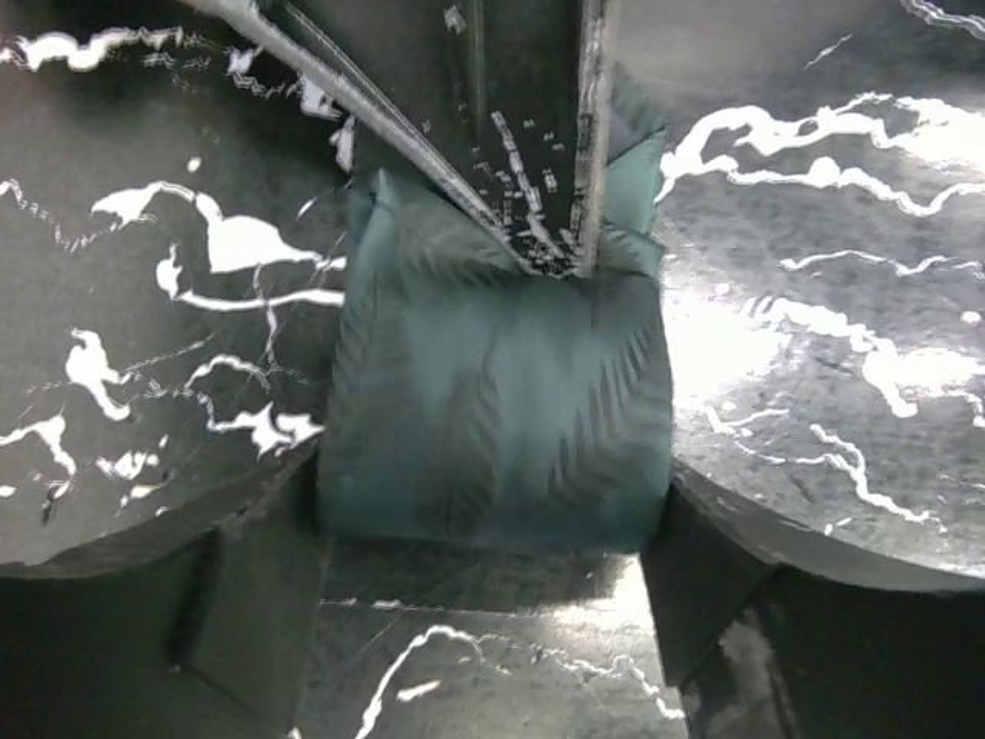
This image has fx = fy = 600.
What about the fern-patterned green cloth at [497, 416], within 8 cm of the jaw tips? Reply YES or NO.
YES
